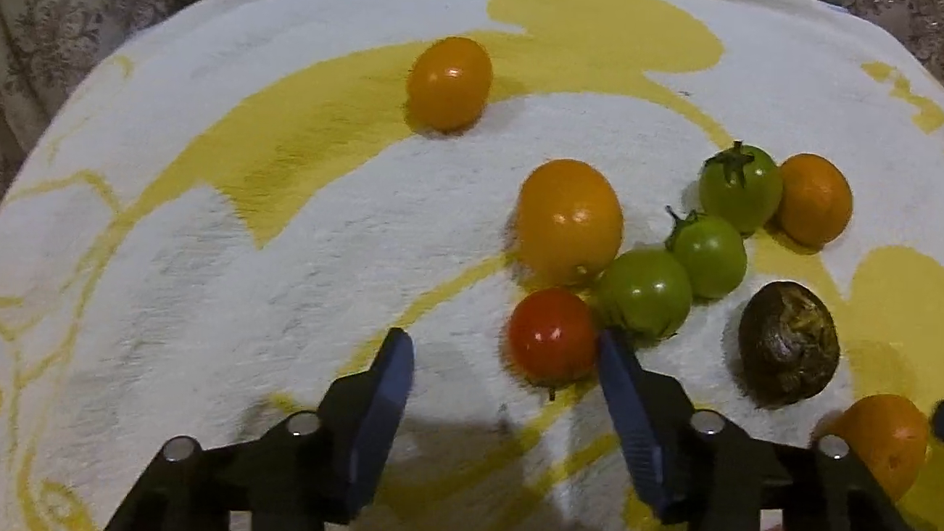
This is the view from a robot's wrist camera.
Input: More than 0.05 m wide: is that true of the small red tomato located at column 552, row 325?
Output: No
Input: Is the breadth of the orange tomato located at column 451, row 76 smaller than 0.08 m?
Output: Yes
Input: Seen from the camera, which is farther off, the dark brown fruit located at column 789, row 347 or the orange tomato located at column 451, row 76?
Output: In this photo, of the dark brown fruit located at column 789, row 347 and the orange tomato located at column 451, row 76, the more distant one is the orange tomato.
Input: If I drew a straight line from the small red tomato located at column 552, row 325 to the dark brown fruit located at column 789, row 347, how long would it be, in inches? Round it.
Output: The vector from the small red tomato located at column 552, row 325 to the dark brown fruit located at column 789, row 347 has a length of 3 in.
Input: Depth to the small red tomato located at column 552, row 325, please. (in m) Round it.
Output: Looking through the camera, the small red tomato located at column 552, row 325 is about 0.12 m away.
